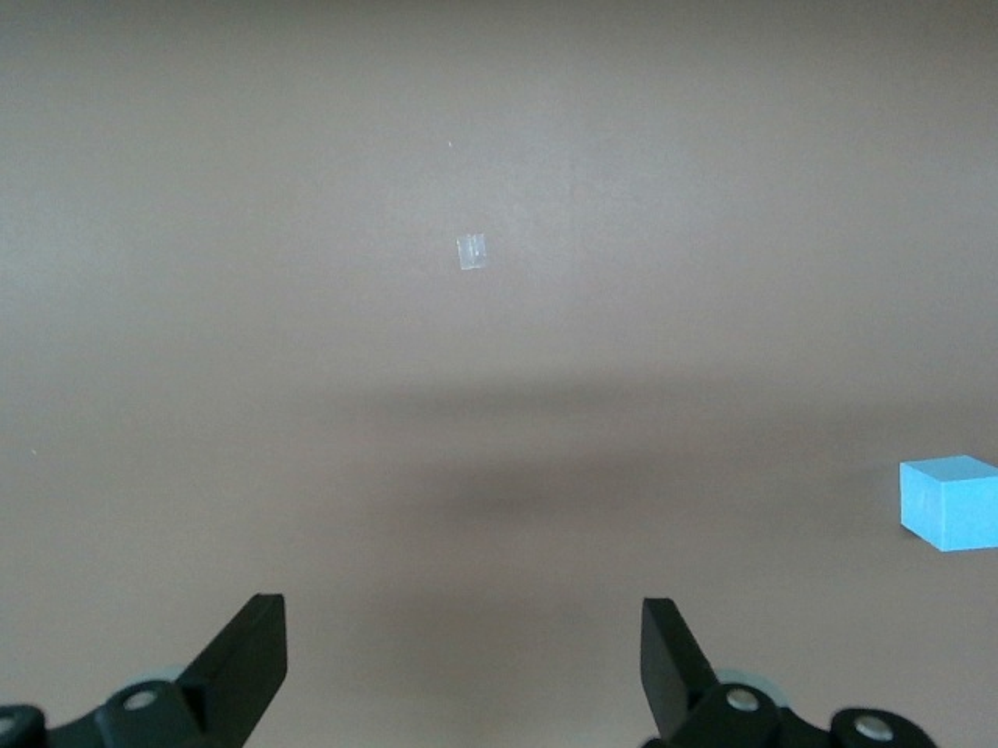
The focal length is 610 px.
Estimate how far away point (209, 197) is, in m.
0.53
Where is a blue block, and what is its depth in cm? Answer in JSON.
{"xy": [951, 501], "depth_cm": 50.7}
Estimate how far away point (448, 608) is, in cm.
59.1
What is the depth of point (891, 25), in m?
0.48
